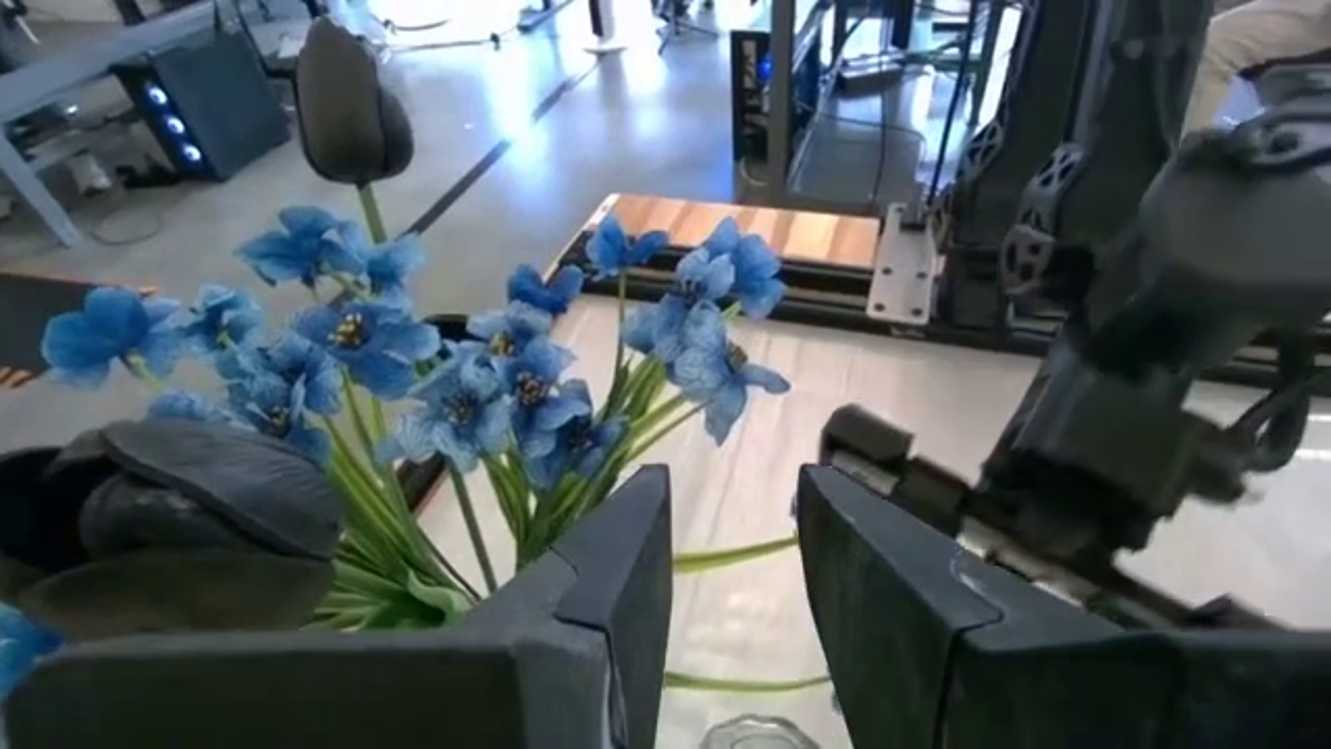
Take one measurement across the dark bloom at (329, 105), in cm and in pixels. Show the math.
Actual span ~ 2.9 cm
Endpoints: (297, 117), (388, 86)
Span in pixels = sqrt((388 - 297)**2 + (117 - 86)**2) = 96 px
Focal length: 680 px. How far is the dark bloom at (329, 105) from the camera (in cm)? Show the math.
Depth = focal length * actual span / span in pixels = 680 * 2.9 / 96 = 20.5 cm
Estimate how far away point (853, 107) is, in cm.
259.1
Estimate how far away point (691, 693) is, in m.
0.371
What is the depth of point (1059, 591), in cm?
26.2
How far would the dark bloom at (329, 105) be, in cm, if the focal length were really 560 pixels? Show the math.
Depth = focal length * actual span / span in pixels = 560 * 2.9 / 96 = 16.9 cm
